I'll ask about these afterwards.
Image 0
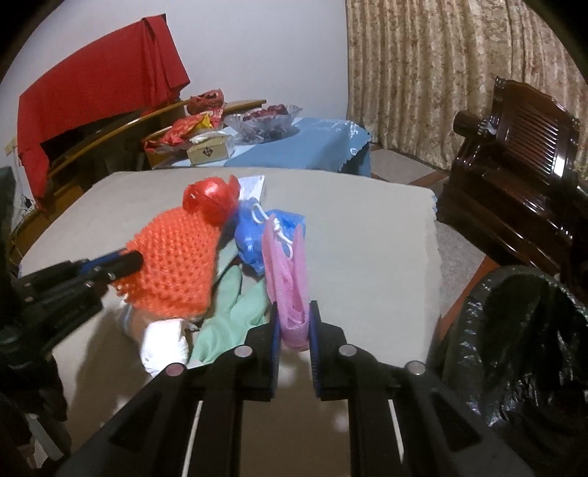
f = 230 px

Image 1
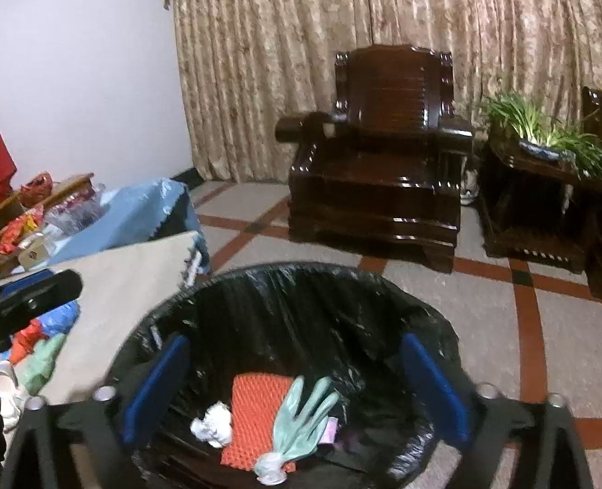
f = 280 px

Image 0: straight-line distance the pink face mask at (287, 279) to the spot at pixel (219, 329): 4 in
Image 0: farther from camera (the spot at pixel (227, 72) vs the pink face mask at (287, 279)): the spot at pixel (227, 72)
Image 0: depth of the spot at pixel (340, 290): 9 in
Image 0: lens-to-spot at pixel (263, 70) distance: 57 in
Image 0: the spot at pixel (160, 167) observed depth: 25 in
